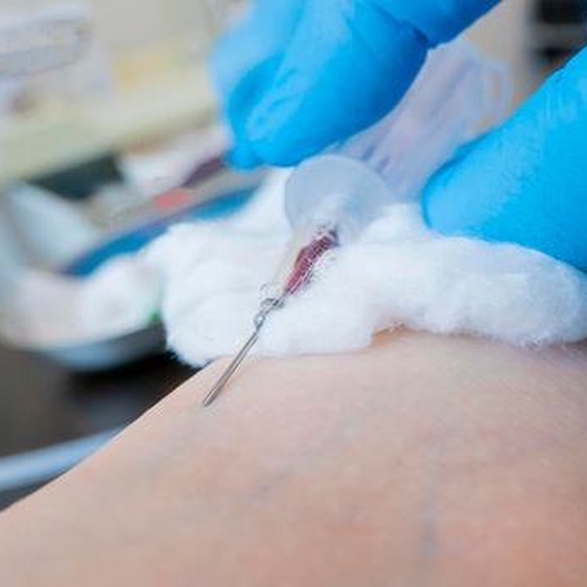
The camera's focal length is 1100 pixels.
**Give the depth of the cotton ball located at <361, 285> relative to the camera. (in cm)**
I'd say 17.0 cm.

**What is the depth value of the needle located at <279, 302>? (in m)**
Looks like 0.174 m.

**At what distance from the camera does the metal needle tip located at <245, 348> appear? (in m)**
It's about 0.170 m away.

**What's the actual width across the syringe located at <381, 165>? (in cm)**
1.7 cm or so.

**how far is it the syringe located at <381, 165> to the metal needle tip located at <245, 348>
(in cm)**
Roughly 5.5 cm in a straight line.

